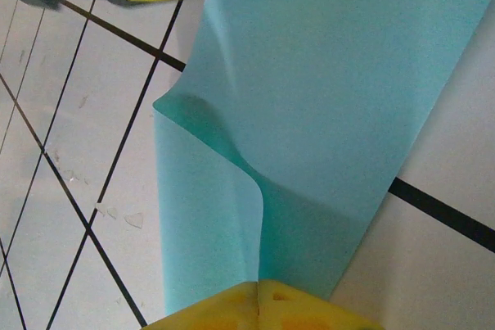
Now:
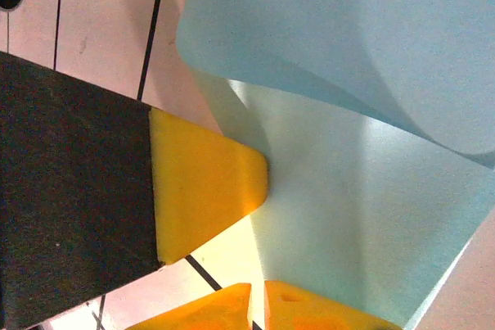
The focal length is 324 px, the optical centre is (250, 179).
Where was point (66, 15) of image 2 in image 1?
[75, 75]
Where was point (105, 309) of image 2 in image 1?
out of view
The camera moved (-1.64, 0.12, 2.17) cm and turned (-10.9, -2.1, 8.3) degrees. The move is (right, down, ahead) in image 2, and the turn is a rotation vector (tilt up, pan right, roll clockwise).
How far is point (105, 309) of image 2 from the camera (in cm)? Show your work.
Match in image 1: out of view, so can't triangulate
Depth by eye ≈ 19.1 cm
